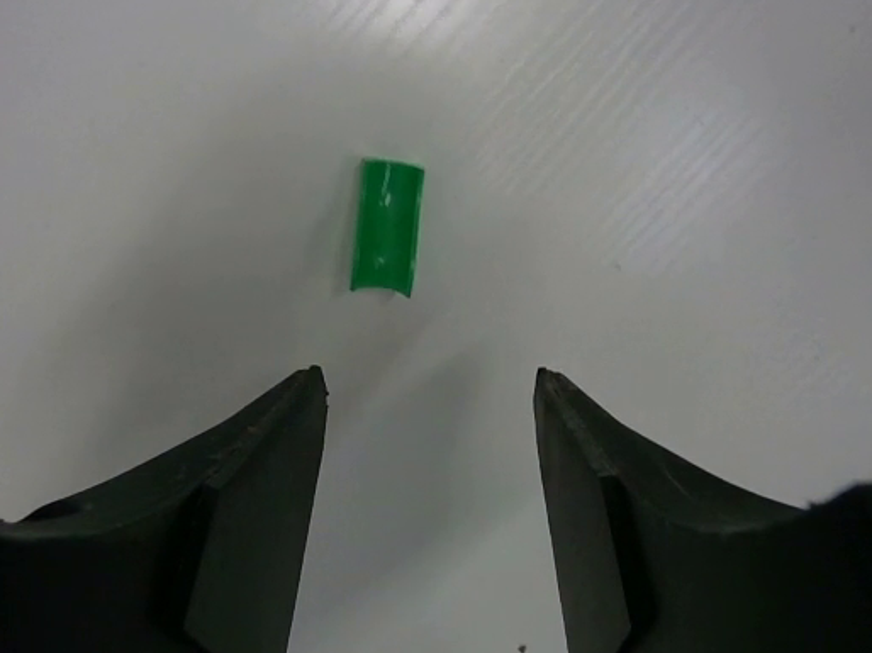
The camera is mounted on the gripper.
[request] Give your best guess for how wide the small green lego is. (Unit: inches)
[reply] 0.6 inches
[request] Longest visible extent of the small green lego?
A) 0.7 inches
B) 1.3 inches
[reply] B
